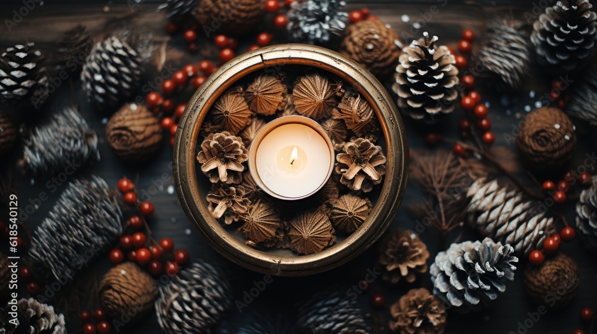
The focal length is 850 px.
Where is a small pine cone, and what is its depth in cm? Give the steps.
Location: (507, 216)
Endpoints: (467, 192), (544, 240)
Apparent size = √((544 - 467)² + (240 - 192)²) = 91 px
Real size ≈ 6.8 cm
Depth = focal length · real size / apparent size = 850 · 6.8 / 91 = 63.5 cm
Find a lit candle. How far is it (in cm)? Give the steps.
Location: (291, 157)
Endpoints: (253, 178), (329, 138)
Apparent size = √((329 - 253)² + (178 - 138)²) = 86 px
Real size ≈ 6.0 cm
Depth = focal length · real size / apparent size = 850 · 6.0 / 86 = 59.3 cm
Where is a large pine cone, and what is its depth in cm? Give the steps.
Location: (425, 80)
Endpoints: (425, 32), (427, 121)
Apparent size = √((427 - 425)² + (121 - 32)²) = 89 px
Real size ≈ 6.6 cm
Depth = focal length · real size / apparent size = 850 · 6.6 / 89 = 63.0 cm
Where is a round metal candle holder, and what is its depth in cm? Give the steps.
Location: (193, 171)
Endpoints: (177, 187), (404, 132)
Apparent size = √((404 - 177)² + (187 - 132)²) = 234 px
Real size ≈ 16.3 cm
Depth = focal length · real size / apparent size = 850 · 16.3 / 234 = 59.2 cm
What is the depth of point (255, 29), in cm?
67.3
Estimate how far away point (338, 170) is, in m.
0.596
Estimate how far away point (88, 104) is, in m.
0.669
